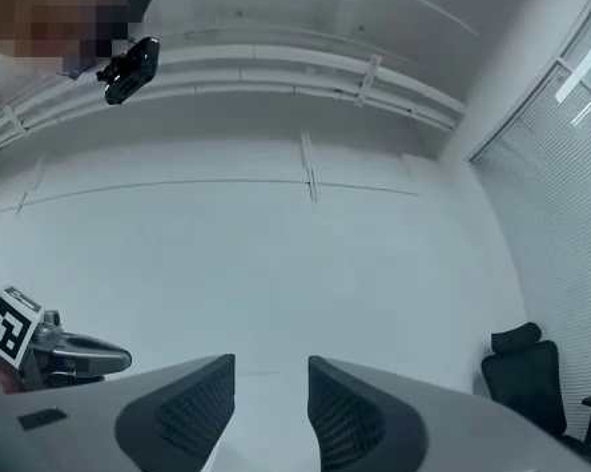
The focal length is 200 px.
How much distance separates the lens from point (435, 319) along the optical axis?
99.9 centimetres

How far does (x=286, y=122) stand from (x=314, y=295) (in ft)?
4.592

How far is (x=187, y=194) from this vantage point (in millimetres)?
1086

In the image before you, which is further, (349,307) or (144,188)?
(144,188)

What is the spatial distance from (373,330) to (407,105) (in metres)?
1.640

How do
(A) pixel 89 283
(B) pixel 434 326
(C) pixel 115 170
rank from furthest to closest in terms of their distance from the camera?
(C) pixel 115 170 → (B) pixel 434 326 → (A) pixel 89 283

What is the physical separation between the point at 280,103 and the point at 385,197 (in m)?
1.283

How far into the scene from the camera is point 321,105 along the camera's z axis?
1859 millimetres

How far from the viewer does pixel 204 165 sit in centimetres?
121.2

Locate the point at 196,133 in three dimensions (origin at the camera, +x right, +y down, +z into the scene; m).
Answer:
(-0.727, -0.803, 1.361)

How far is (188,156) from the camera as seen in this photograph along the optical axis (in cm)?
123.5

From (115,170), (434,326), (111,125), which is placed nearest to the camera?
(434,326)

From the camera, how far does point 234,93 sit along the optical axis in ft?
5.596

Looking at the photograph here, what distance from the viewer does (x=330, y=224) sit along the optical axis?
3.822 feet

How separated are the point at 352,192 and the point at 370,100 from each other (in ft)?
2.453

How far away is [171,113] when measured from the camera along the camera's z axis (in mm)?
1462

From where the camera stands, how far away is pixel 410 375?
82.5 cm

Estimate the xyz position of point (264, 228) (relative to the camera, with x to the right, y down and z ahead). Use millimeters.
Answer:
(-166, -45, 1070)

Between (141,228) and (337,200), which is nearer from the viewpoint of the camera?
(141,228)

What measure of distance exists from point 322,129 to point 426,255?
1.254 m

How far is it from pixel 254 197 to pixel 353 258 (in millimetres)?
655

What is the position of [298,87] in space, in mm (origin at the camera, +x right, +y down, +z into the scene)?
(47, -1065, 1302)

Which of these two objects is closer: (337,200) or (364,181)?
(337,200)
